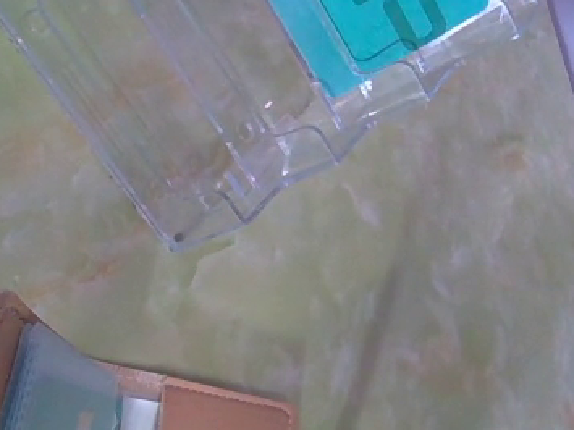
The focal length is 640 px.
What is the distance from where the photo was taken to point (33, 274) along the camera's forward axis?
0.548 ft

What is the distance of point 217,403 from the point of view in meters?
0.201

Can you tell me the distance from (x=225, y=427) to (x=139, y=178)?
0.084 meters

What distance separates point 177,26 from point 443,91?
21.6 centimetres

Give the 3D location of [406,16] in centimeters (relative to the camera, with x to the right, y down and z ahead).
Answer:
(3.5, -5.9, 19.3)

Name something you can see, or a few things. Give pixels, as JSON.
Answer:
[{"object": "clear tiered stand", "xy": [167, 65]}]

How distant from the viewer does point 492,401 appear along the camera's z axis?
1.102ft

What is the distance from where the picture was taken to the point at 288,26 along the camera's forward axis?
7.65 inches

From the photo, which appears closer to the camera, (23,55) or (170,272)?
(23,55)

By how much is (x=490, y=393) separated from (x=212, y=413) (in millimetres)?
190

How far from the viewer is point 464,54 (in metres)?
0.199

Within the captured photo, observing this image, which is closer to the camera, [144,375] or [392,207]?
[144,375]

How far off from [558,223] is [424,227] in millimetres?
179

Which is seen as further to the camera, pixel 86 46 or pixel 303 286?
pixel 303 286

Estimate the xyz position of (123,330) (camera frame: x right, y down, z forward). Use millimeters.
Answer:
(-49, 34, 184)

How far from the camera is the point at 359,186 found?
288mm

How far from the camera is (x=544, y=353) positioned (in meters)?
0.394

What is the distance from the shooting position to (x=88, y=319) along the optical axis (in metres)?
0.177
